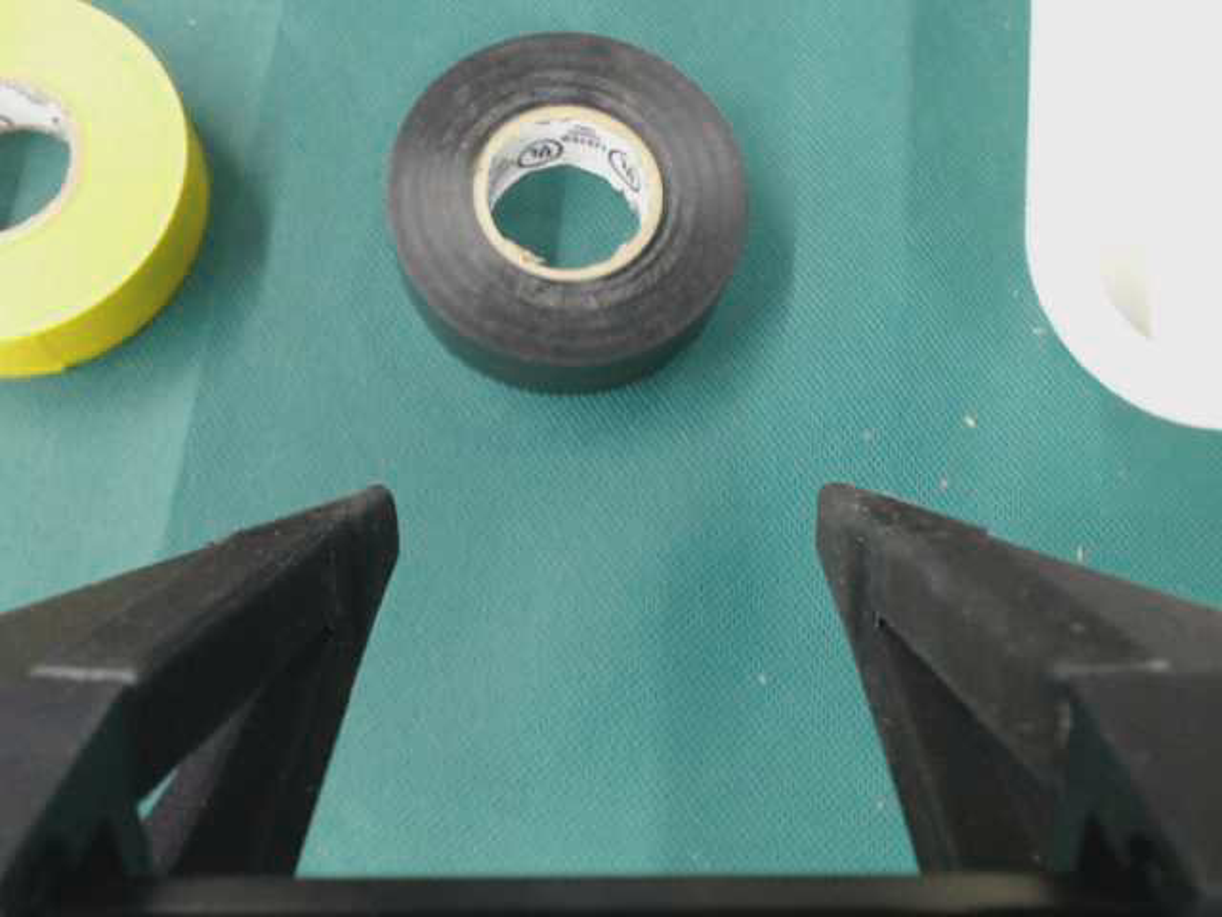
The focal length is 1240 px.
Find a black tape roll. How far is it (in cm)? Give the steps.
Position in the image: (541, 333)
Opposite edges: (390, 213), (745, 213)
Span in pixels = 745 - 390 = 355 px
True span ≈ 6.9 cm
Distance from the camera = focal length * true span / span in pixels = 1240 * 6.9 / 355 = 24.1 cm
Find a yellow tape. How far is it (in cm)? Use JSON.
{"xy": [96, 262], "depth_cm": 23.0}
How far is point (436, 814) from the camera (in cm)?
22.6
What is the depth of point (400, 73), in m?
0.266
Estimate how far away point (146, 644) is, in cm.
9.6
